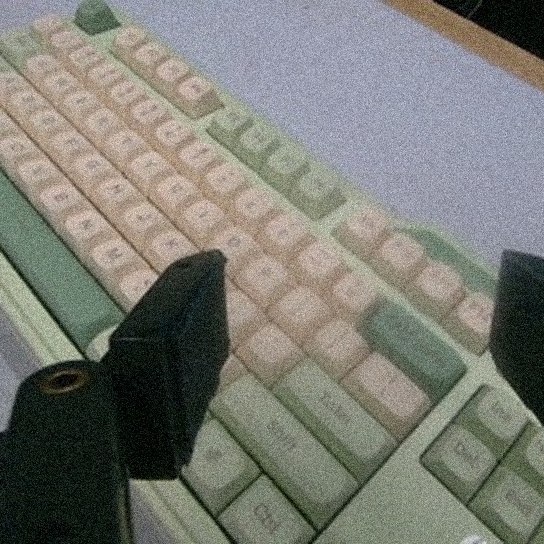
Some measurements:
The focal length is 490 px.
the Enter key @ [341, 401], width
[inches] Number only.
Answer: 0.6
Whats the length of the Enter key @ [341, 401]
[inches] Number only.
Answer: 1.5
